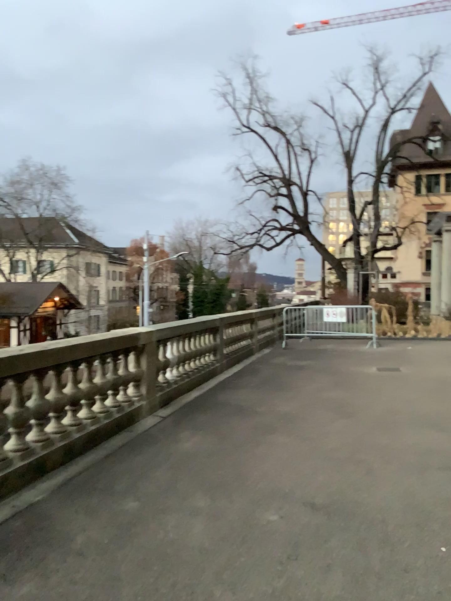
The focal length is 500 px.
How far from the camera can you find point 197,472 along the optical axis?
13.6 ft

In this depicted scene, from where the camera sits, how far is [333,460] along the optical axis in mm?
4340

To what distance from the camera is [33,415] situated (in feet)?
13.5

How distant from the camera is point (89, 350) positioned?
4.80 meters

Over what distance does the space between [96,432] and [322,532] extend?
2569mm

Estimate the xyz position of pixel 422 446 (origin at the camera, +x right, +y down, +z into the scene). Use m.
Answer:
(1.84, 1.42, 4.62)

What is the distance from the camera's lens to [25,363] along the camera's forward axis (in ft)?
13.0

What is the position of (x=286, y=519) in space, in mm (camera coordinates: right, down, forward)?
(407, 1477, 3266)

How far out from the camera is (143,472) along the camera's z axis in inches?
163

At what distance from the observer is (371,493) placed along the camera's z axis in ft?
11.9

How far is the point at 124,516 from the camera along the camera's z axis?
334cm

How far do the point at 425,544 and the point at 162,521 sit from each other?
162 centimetres

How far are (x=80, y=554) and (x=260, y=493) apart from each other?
4.52 ft

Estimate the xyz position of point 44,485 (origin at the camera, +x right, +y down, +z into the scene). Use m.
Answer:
(-1.38, 1.47, 3.81)

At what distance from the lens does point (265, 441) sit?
4.94m
